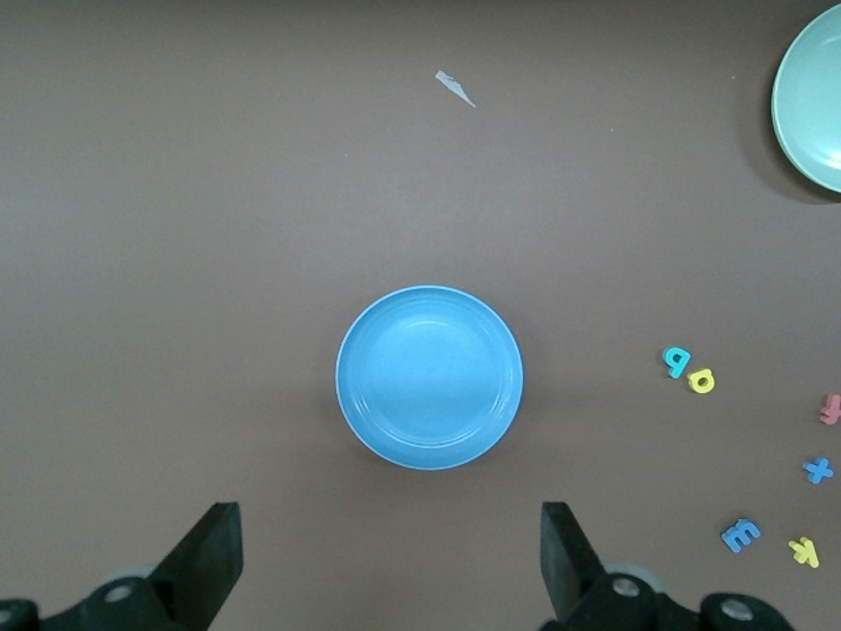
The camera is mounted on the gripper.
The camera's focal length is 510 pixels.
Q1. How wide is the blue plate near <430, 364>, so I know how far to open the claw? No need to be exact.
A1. 196 mm.

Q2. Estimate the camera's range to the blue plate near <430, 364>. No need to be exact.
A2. 557 mm.

